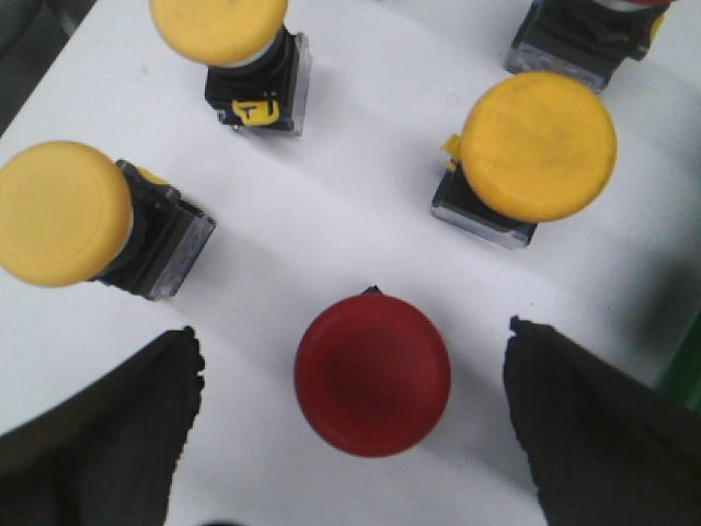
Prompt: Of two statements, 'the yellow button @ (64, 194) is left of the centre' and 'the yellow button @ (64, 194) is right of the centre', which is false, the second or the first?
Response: the second

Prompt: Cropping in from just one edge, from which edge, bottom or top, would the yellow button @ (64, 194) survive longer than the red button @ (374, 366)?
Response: bottom

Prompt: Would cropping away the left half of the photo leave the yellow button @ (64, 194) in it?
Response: no

